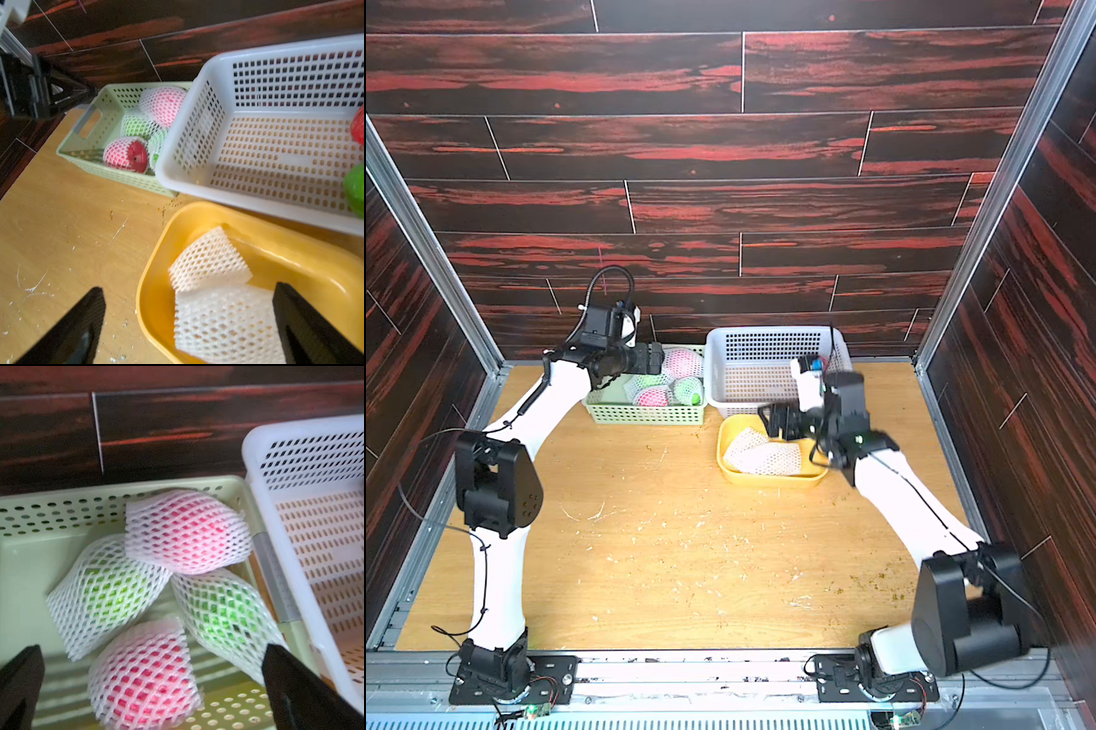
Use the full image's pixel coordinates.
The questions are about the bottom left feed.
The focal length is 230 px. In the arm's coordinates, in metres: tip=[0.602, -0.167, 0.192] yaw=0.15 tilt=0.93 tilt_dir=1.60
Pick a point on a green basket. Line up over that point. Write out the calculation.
Green basket: pixel (25, 504)
Spot straight below the gripper: (129, 651)
Offset right in the image ≈ -0.102 m
Offset up in the image ≈ 0.116 m
Image right, in the arm's axes = (cos(yaw), sin(yaw)) = (cos(0.15), sin(0.15)) = (0.989, 0.149)
Image up, in the arm's axes = (-sin(yaw), cos(yaw)) = (-0.149, 0.989)
Move = offset right × image right + offset up × image up = -0.102 × (0.989, 0.149) + 0.116 × (-0.149, 0.989) = (-0.118, 0.100) m
Target = tip + move = (0.602, -0.167) + (-0.118, 0.100) = (0.484, -0.067) m
Length of the move = √((-0.118)² + 0.100²) = 0.155 m
Lined up before the move (within 0.02 m)? 0.155 ≥ 0.02, so no
